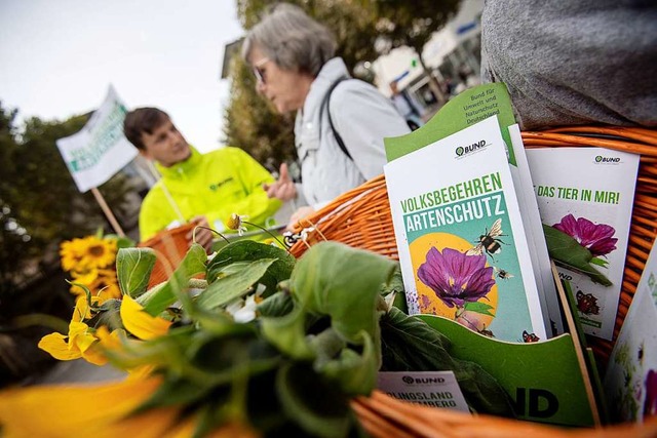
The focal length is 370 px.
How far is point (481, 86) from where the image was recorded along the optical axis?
0.52 m

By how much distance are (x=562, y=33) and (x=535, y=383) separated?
1.31 feet

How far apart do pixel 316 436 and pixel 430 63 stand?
12368 mm

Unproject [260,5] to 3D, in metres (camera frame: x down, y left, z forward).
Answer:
(-3.42, 1.09, 5.87)

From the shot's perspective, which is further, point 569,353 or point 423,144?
point 423,144

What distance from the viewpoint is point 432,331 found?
0.46 metres

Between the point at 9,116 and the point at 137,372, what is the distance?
25.0ft

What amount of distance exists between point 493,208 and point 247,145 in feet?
16.7

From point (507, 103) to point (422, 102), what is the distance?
13.1 metres

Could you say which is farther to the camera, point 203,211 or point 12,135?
point 12,135

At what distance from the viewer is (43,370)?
170 inches

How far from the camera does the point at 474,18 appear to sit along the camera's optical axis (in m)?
9.73

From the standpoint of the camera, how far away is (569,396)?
0.42 metres

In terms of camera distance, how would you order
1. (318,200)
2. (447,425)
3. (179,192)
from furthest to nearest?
1. (179,192)
2. (318,200)
3. (447,425)

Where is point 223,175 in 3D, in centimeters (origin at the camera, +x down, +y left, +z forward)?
(-24, 59, 204)

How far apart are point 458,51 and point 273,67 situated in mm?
11903

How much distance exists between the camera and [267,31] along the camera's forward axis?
4.79 feet

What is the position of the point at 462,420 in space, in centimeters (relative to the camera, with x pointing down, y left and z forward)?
(13, -8, 23)

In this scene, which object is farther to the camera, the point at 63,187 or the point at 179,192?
the point at 63,187

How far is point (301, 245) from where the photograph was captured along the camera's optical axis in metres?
0.69

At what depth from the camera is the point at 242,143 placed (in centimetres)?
539

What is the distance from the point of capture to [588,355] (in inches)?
16.1

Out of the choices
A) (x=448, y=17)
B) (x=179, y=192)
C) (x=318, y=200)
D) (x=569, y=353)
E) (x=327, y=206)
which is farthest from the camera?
(x=448, y=17)
